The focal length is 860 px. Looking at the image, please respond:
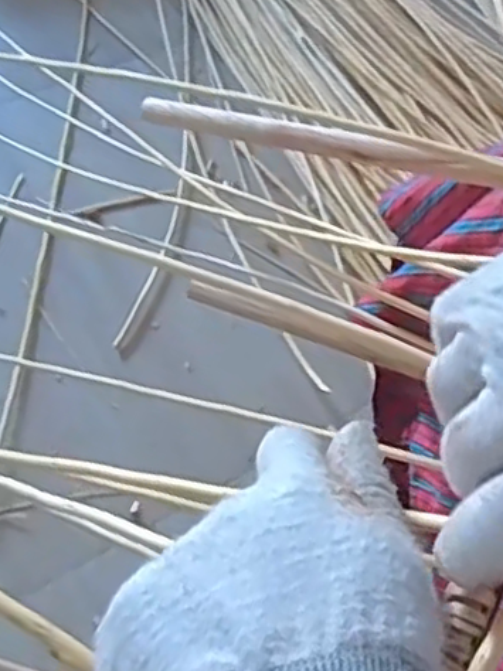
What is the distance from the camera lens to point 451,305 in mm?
275

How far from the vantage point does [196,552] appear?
27.7 centimetres

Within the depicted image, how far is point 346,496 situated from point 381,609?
4.3 centimetres

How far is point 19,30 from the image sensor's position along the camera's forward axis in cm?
115.1

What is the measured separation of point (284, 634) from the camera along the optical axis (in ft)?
0.811

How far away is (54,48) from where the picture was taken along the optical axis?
3.734 ft

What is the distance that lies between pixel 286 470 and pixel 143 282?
0.668 m

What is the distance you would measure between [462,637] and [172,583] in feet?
0.307

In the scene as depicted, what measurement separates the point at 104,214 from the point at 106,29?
33.1 cm

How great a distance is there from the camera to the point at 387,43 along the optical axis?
1081 millimetres

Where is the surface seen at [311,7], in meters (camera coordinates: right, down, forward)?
(0.081, -0.446, 1.123)

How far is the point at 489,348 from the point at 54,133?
0.876m

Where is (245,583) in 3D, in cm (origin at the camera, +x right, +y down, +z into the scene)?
(-0.1, 7.0, 26.1)

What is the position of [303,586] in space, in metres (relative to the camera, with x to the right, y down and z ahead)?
(0.015, 0.070, 0.258)

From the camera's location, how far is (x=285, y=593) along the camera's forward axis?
25.7 cm

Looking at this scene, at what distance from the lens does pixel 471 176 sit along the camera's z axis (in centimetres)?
40.6

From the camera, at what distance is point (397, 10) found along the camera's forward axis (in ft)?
3.614
